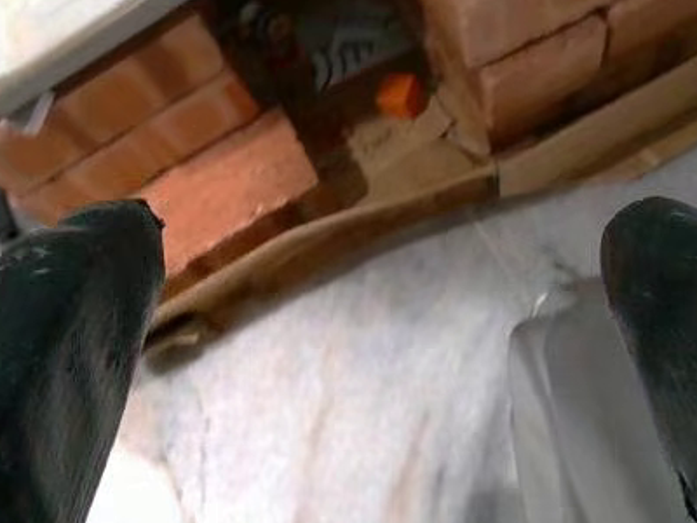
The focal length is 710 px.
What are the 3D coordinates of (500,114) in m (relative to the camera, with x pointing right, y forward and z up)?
(0.114, 0.523, 0.111)

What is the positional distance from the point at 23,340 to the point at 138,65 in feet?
1.58

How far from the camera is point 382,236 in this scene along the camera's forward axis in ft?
1.99

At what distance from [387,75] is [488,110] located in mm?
156

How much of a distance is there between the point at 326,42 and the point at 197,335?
311 millimetres

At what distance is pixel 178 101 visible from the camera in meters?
0.55

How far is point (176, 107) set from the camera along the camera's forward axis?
0.55 meters

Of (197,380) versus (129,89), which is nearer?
(129,89)

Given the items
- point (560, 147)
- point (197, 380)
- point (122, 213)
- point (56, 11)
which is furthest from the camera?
point (197, 380)

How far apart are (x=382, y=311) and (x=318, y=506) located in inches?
6.20

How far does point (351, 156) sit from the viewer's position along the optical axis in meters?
0.64

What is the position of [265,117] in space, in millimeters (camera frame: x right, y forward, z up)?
(-72, 598, 124)

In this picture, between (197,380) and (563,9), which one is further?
(197,380)

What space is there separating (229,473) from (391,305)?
0.18 m

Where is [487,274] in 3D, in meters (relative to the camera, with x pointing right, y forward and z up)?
(0.112, 0.576, -0.010)

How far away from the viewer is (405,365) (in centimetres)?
56.8

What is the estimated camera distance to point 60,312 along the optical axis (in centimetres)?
6.8

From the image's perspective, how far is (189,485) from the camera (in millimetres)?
579

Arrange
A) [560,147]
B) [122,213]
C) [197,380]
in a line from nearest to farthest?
[122,213]
[560,147]
[197,380]

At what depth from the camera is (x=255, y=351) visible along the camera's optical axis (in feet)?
1.98

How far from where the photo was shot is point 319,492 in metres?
0.55

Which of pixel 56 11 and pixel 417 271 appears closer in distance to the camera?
pixel 56 11

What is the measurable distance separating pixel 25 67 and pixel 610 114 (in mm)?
415
